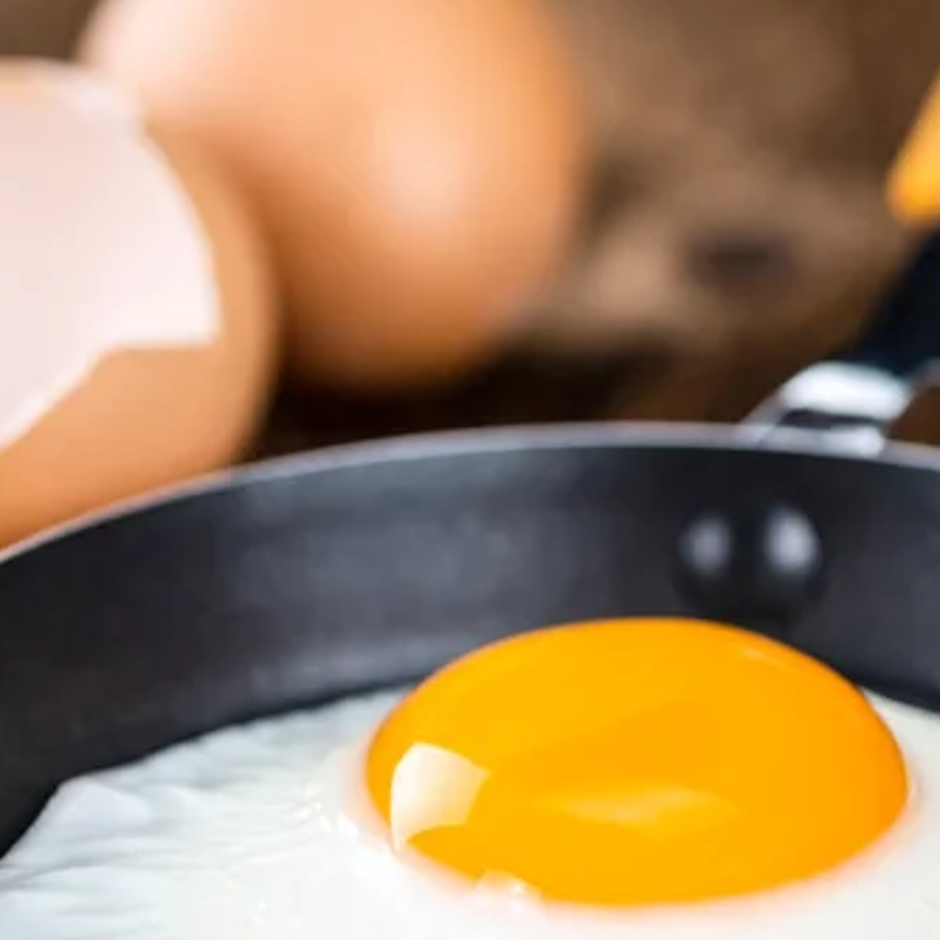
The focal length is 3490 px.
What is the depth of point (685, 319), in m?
0.381
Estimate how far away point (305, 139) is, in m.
0.329
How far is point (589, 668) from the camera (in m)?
0.253
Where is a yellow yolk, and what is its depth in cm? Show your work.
Pixel: (637, 766)
Edge pixels: (367, 766), (902, 766)
Apparent size = 902 − 367 = 535 px
Actual size ≈ 3.8 cm
Distance from the camera = focal length × actual size ÷ apparent size = 3490 × 3.8 ÷ 535 = 24.8 cm
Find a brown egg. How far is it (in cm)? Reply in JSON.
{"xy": [364, 113], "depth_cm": 32.8}
